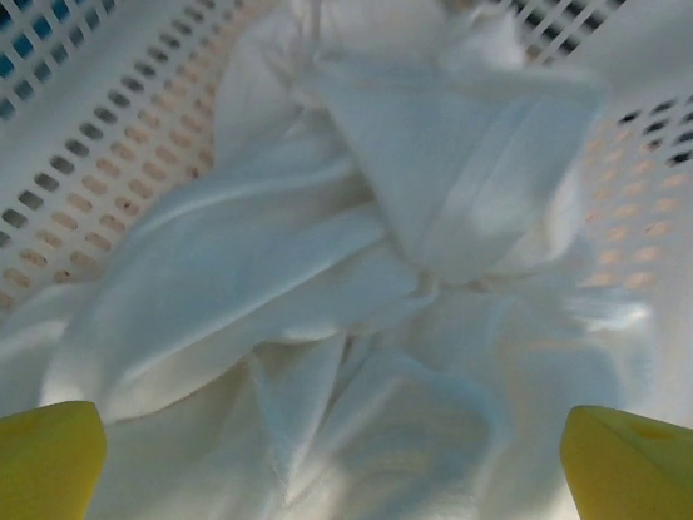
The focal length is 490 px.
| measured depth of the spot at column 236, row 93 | 225 millimeters |
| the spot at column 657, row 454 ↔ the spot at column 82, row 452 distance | 94 millimeters |
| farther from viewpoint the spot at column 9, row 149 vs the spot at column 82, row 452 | the spot at column 9, row 149 |
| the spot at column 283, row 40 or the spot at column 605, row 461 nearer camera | the spot at column 605, row 461 |
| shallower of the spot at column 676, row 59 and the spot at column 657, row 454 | the spot at column 657, row 454 |
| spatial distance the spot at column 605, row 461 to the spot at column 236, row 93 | 204 millimeters |
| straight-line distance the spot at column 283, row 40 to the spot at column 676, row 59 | 167 millimeters |
